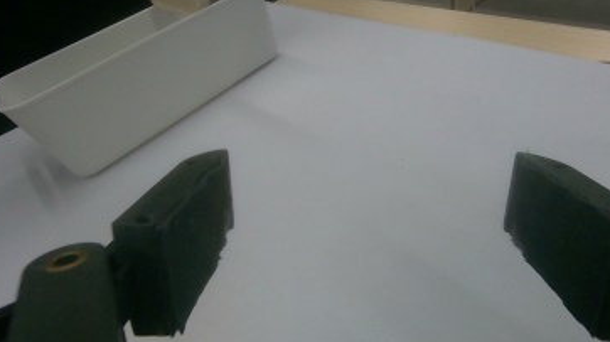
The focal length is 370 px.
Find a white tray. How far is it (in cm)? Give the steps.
Position in the image: (93, 98)
Endpoints: (29, 134), (268, 21)
Span in the image = sqrt((268 - 29)^2 + (134 - 21)^2) = 264 px
True span ≈ 25.6 cm
Depth = focal length * true span / span in the image = 370 * 25.6 / 264 = 35.9 cm
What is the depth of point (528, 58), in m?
0.353
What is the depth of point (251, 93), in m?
0.413
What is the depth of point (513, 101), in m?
0.311
